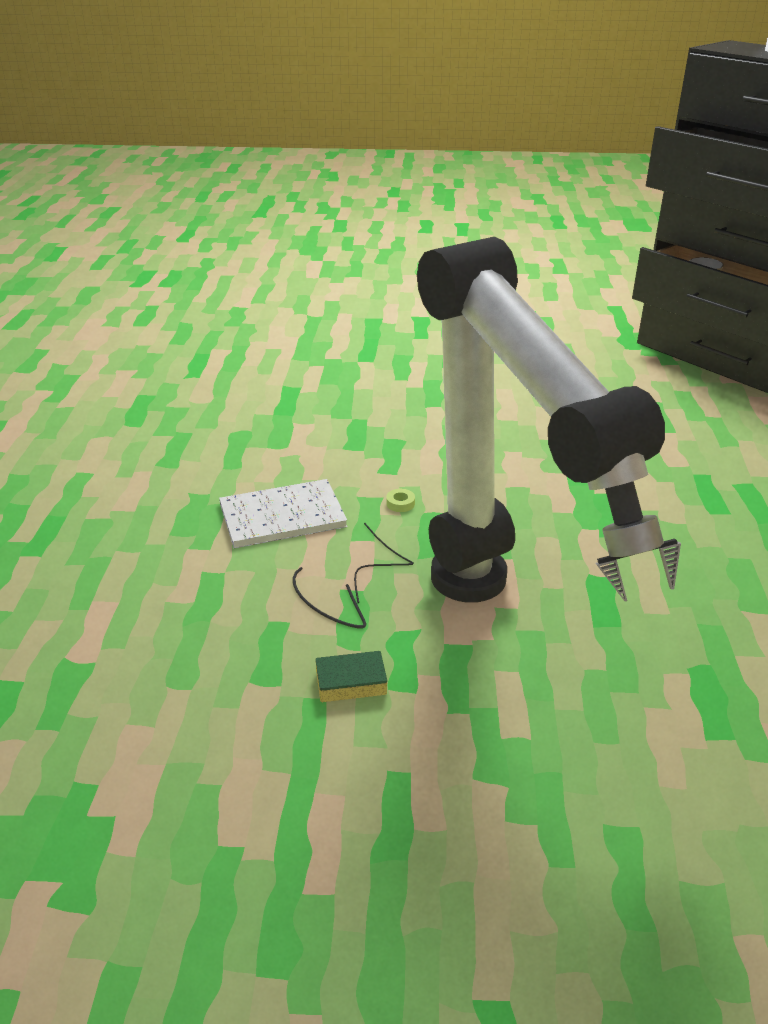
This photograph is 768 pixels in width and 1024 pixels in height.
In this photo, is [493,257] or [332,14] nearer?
[493,257]

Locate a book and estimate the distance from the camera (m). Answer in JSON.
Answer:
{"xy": [282, 513], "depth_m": 1.874}

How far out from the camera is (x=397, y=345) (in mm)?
2576

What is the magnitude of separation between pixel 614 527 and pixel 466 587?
0.437 m

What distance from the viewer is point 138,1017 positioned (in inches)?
42.09

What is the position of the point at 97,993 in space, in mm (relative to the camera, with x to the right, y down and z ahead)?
(-346, 581, 1092)

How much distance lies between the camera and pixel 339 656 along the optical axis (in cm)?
151.2

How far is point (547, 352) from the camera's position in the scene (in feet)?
4.260

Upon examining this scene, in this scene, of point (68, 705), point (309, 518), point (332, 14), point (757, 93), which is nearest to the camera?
point (68, 705)

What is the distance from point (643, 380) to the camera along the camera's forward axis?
2.403 m

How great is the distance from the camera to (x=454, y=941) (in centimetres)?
114.6

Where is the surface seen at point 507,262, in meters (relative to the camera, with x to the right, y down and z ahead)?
(0.192, -0.388, 1.408)

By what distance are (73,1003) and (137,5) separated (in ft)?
13.806

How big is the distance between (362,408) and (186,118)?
2.777m

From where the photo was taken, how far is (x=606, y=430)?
1.204 m

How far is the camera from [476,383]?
1.481m

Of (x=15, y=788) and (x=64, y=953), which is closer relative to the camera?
(x=64, y=953)

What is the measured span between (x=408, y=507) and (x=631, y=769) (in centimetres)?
74.6
